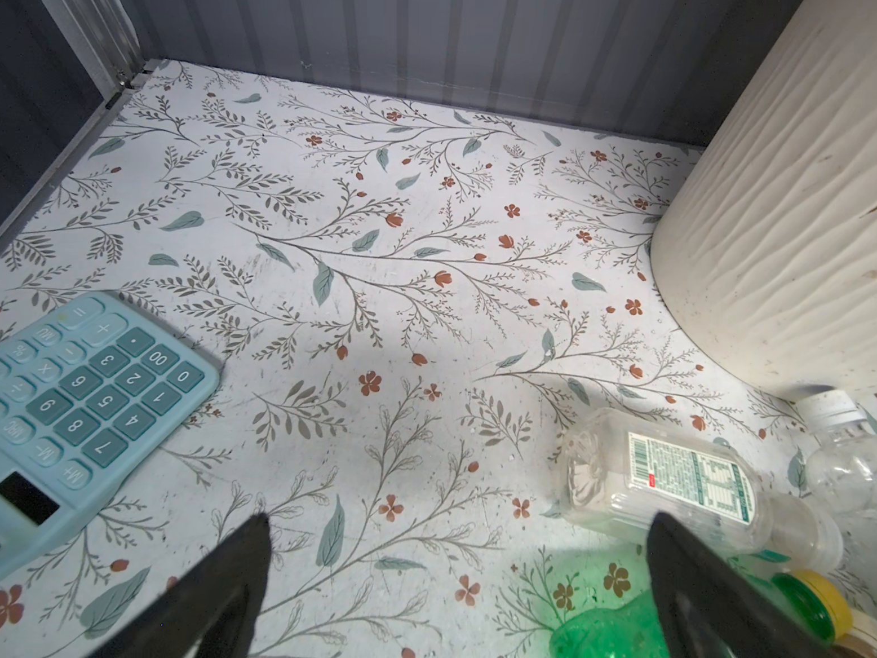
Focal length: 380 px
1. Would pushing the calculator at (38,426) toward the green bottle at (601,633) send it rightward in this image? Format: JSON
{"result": "yes"}
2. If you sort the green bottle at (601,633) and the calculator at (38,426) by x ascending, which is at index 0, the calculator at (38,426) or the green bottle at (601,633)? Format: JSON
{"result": "the calculator"}
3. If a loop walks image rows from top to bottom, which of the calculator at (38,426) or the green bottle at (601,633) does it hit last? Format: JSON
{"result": "the green bottle"}
